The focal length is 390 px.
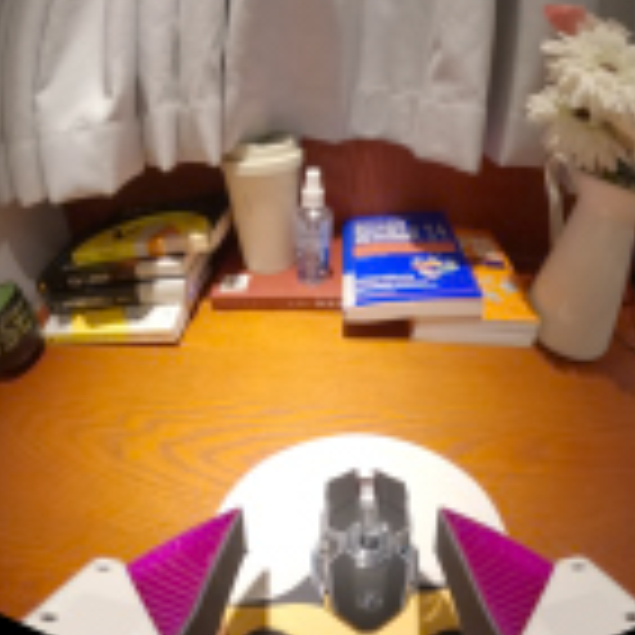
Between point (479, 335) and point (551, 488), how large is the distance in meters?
0.191

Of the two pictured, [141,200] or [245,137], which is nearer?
[245,137]

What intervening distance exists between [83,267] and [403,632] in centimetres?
52.9

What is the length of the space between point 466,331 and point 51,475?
1.522 ft

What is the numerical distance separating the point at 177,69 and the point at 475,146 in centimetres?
28.9

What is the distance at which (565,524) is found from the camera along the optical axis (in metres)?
0.248

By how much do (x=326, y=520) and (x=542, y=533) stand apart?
0.181 metres

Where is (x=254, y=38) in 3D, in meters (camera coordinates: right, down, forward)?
(-0.063, -0.273, 0.304)

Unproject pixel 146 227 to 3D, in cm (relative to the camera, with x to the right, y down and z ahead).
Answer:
(-22.6, -12.4, 48.0)

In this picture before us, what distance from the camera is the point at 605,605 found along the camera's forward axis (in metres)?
0.057

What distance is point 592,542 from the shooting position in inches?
9.04

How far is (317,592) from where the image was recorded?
0.741ft

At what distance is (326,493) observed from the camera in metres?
0.268

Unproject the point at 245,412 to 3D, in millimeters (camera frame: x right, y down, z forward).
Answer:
(-69, 88, 360)

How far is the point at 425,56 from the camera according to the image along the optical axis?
344mm

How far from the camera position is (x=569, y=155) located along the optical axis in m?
0.276

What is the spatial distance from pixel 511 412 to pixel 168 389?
0.348m

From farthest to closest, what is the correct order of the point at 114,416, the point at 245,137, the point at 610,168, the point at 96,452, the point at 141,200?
the point at 141,200
the point at 245,137
the point at 114,416
the point at 96,452
the point at 610,168

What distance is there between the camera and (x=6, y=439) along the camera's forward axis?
12.87 inches

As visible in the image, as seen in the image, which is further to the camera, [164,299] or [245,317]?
[245,317]

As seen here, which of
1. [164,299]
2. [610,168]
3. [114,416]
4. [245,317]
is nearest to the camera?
[610,168]

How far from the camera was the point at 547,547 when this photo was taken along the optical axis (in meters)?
0.237
